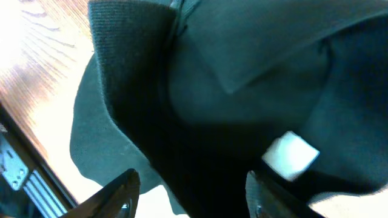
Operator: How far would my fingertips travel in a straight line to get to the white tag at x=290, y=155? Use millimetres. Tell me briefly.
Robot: The gap between the jaw tips and the white tag at x=290, y=155 is about 99 mm.
